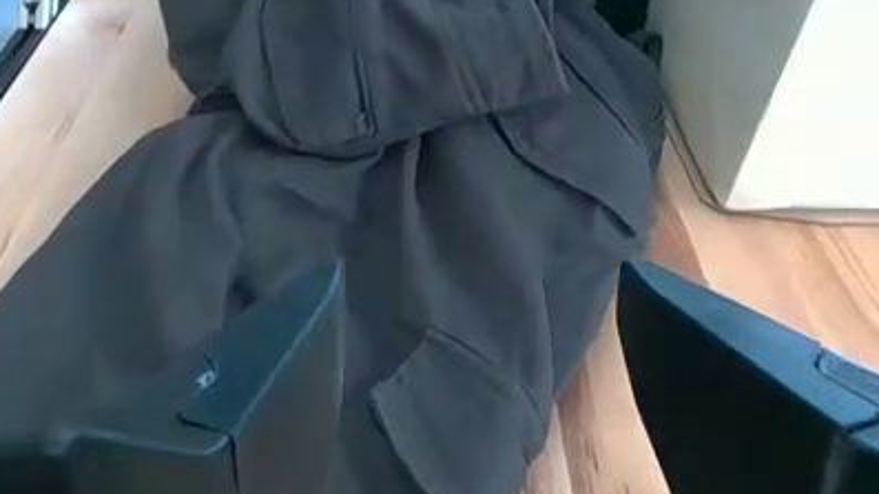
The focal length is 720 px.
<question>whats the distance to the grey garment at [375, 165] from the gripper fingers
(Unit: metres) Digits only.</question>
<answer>0.259</answer>
